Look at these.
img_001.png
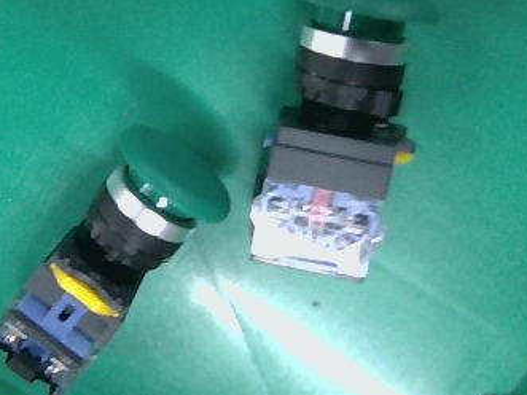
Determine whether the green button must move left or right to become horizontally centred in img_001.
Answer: right
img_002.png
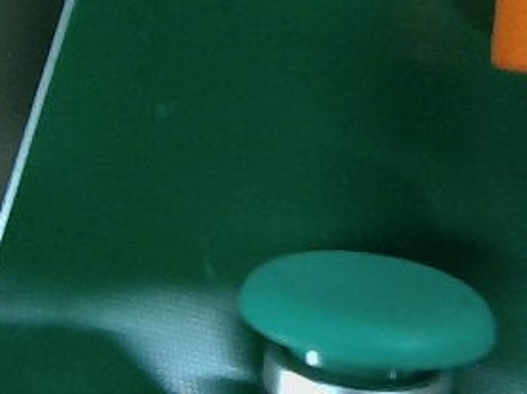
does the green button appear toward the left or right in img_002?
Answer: right
